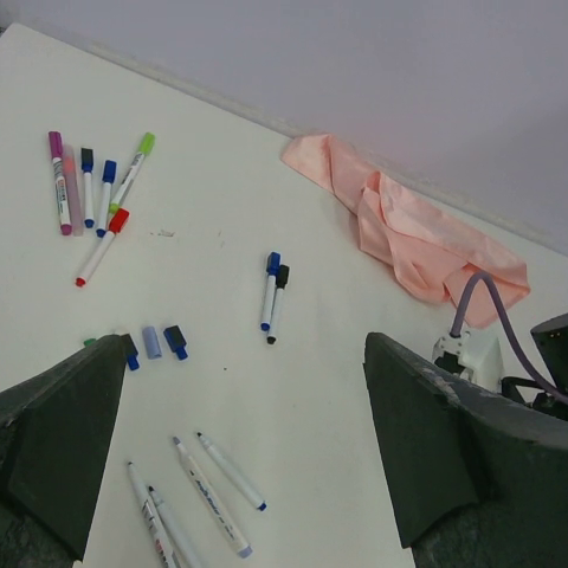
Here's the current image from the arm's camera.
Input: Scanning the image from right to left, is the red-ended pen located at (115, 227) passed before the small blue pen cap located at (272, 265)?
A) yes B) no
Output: B) no
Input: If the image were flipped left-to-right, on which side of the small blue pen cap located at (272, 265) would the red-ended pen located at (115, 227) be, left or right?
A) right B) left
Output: A) right
